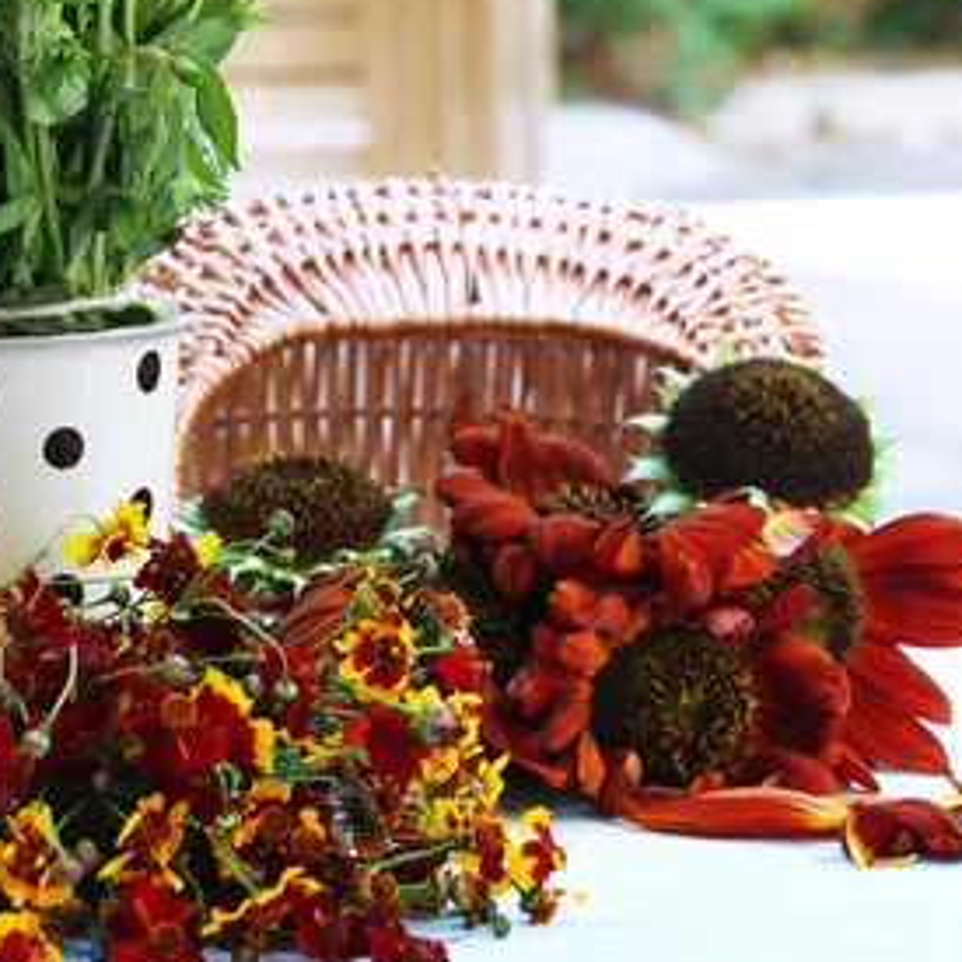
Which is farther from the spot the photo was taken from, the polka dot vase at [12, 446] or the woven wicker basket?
woven wicker basket
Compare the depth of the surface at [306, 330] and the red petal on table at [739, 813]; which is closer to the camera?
red petal on table at [739, 813]
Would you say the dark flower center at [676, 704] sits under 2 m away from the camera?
Yes
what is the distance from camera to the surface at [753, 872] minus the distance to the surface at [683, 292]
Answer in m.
-0.55
